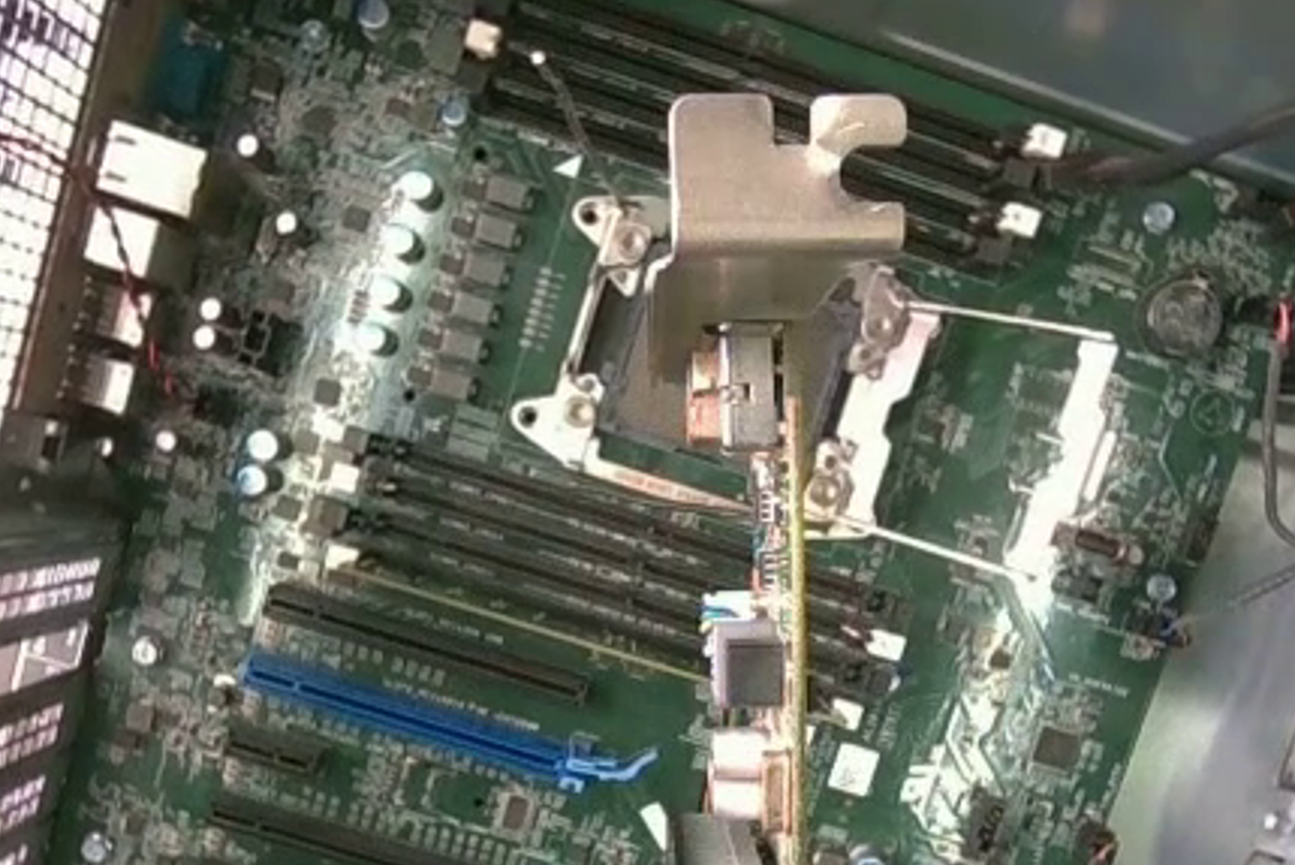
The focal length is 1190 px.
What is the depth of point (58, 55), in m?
0.26
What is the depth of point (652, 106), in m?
0.31
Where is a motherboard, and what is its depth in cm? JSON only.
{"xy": [408, 721], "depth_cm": 32.6}
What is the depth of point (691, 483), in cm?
32.2
